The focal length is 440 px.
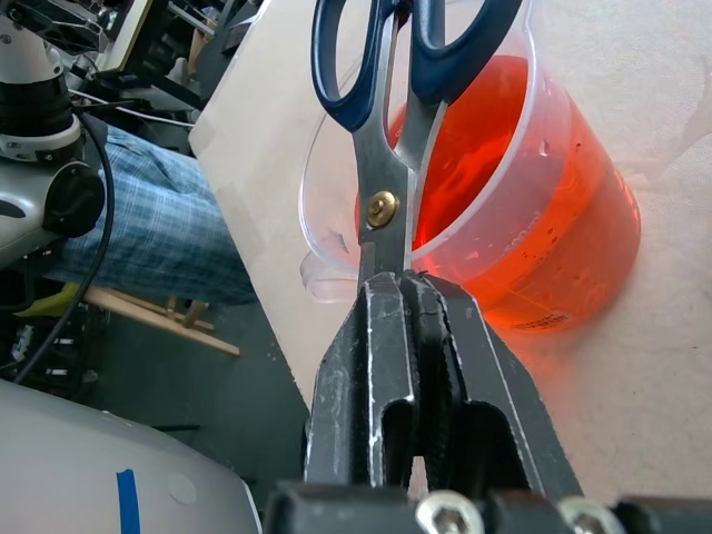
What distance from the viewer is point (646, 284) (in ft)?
0.512

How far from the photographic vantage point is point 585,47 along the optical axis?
0.207 meters

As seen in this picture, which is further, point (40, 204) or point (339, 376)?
point (40, 204)

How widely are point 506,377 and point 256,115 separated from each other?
44.0 centimetres

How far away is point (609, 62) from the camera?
19.6cm

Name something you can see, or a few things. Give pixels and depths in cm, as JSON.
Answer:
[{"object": "scissor blades", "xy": [382, 228], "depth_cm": 9.9}]

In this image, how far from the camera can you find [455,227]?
0.356 ft

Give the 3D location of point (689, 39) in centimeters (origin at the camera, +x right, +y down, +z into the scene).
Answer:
(13.6, -9.1, 17.5)

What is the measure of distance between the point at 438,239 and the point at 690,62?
5.81 inches

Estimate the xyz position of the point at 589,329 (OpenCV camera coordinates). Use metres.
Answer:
(0.091, 0.024, 0.166)

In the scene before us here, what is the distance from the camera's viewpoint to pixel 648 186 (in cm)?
16.8

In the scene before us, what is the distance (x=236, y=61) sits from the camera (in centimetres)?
54.3

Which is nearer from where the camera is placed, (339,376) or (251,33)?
(339,376)

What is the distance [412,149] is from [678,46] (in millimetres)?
156

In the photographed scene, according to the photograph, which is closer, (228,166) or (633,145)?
(633,145)

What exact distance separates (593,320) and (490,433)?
12.9cm

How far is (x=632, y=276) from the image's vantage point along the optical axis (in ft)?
0.525

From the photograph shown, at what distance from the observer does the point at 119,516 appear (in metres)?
0.206
